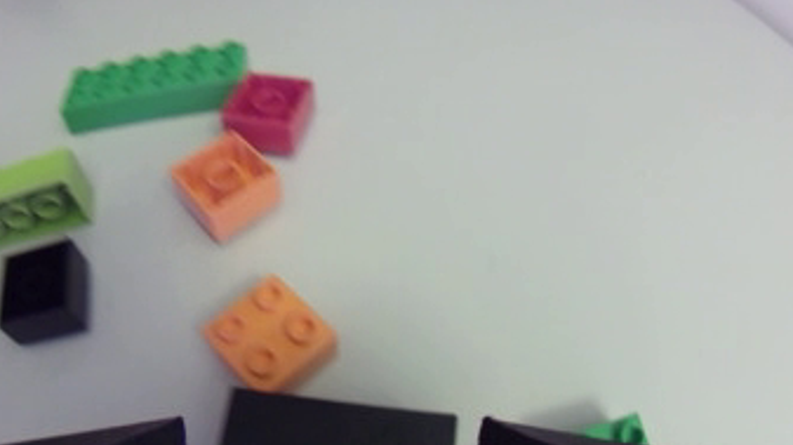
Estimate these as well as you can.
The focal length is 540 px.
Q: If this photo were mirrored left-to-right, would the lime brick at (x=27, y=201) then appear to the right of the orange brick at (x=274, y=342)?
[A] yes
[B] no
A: A
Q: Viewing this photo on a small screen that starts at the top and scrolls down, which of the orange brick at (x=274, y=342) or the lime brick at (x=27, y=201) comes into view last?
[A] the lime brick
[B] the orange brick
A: B
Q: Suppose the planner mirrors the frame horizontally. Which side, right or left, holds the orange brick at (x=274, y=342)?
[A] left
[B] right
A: B
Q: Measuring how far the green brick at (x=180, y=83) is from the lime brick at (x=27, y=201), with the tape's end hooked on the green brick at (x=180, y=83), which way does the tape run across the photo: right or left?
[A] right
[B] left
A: B
